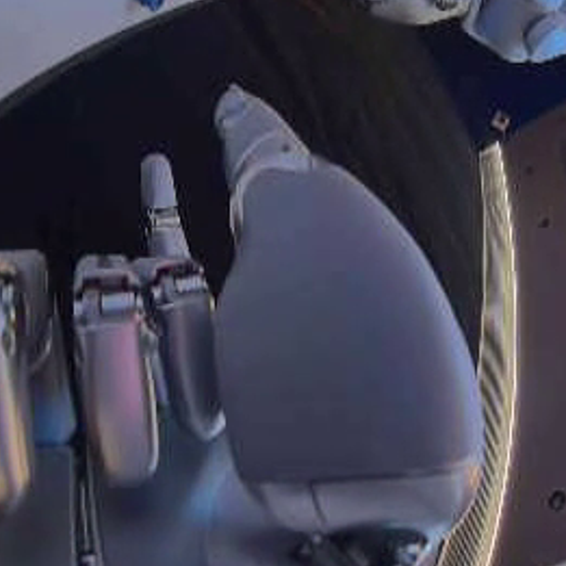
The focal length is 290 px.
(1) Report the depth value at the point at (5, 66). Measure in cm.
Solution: Roughly 10.6cm from the viewpoint.
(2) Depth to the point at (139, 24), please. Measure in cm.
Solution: I'd estimate 20.5cm.
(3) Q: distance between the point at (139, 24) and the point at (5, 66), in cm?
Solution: It comes to 13.9cm.
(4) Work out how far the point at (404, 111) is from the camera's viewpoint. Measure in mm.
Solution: I'd say 1170mm.
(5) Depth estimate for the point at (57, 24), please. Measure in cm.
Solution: About 12.3cm.
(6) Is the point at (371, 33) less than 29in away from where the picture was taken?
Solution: no
